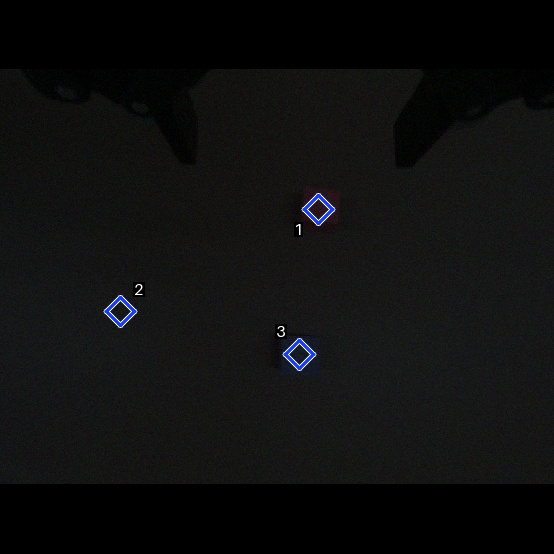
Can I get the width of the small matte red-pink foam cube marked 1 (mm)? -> About 67 mm, judging by the image.
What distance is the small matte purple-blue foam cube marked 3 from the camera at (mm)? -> Approximately 526 mm.
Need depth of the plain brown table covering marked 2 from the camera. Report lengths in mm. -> Its depth is about 586 mm.
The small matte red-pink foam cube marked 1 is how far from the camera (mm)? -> It's about 568 mm away.
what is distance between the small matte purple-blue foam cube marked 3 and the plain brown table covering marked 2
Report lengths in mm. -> They're about 320 mm apart.
